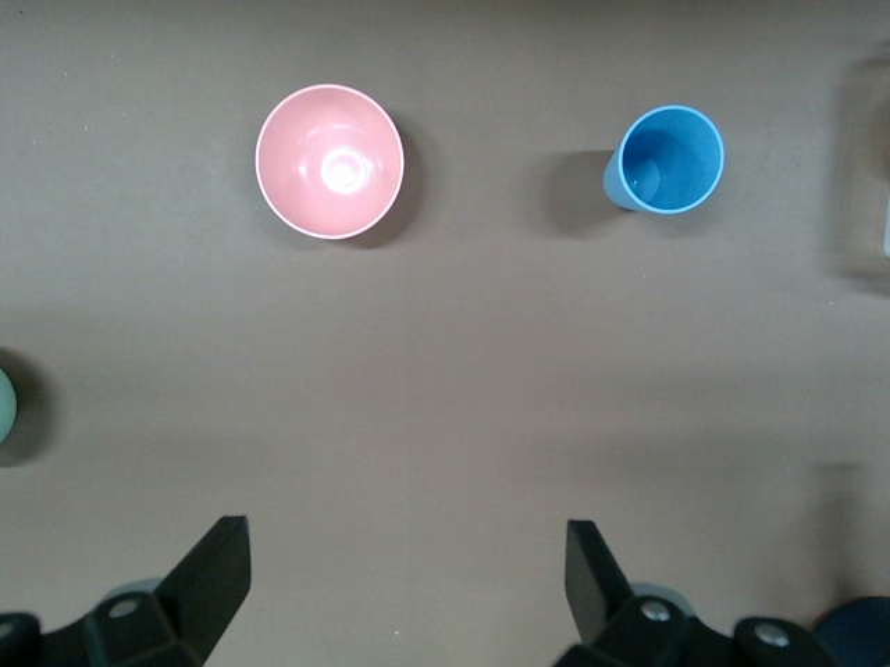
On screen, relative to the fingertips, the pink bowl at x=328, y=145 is higher.
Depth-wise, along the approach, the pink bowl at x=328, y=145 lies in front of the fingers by 38.5 centimeters.
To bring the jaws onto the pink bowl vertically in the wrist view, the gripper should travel 20.2 centimeters up.
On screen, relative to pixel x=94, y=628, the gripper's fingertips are higher.
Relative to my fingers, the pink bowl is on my left.
